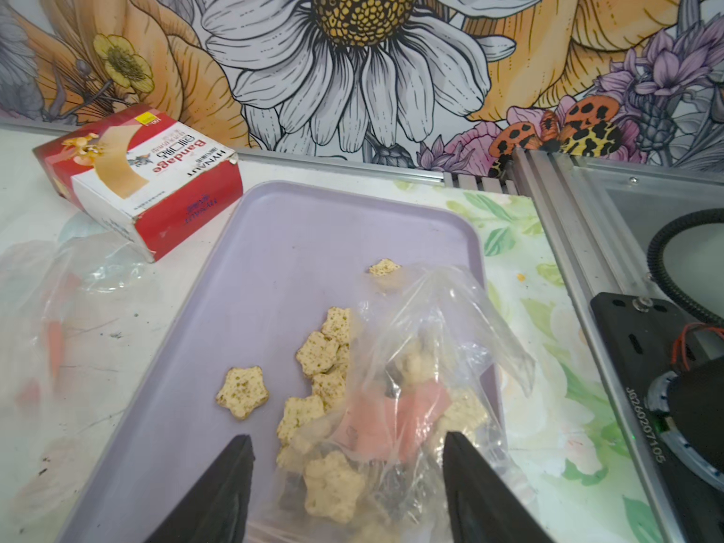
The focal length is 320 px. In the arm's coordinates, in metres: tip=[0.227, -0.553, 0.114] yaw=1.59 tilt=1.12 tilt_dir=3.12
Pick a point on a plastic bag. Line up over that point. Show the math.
Plastic bag: pixel (356, 507)
Going straight down, the gripper lands at: (337, 486)
Gap right in the image ~ 0.010 m
Gap up in the image ~ -0.008 m
Image right, in the arm's axes = (cos(yaw), sin(yaw)) = (cos(1.59), sin(1.59)) = (-0.019, 1.000)
Image up, in the arm's axes = (-sin(yaw), cos(yaw)) = (-1.000, -0.019)
Move = gap right * image right + gap up * image up = 0.010 * (-0.019, 1.000) + (-0.008) * (-1.000, -0.019) = (0.008, 0.010) m
Target = tip + move = (0.227, -0.553) + (0.008, 0.010) = (0.235, -0.543) m
Length of the move = sqrt(0.008**2 + 0.010**2) = 0.013 m
Lined up to begin with (within 0.02 m)? 0.013 < 0.02, so yes
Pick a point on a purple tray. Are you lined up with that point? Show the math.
Purple tray: pixel (302, 238)
Going straight down, the gripper lands at: (337, 486)
Gap right in the image ~ -0.035 m
Gap up in the image ~ 0.181 m
Image right, in the arm's axes = (cos(yaw), sin(yaw)) = (cos(1.59), sin(1.59)) = (-0.019, 1.000)
Image up, in the arm's axes = (-sin(yaw), cos(yaw)) = (-1.000, -0.019)
Move = gap right * image right + gap up * image up = -0.035 * (-0.019, 1.000) + 0.181 * (-1.000, -0.019) = (-0.180, -0.038) m
Target = tip + move = (0.227, -0.553) + (-0.180, -0.038) = (0.047, -0.591) m
Length of the move = sqrt((-0.180)**2 + (-0.038)**2) = 0.184 m
Lined up (within 0.02 m)? 0.184 >= 0.02, so no
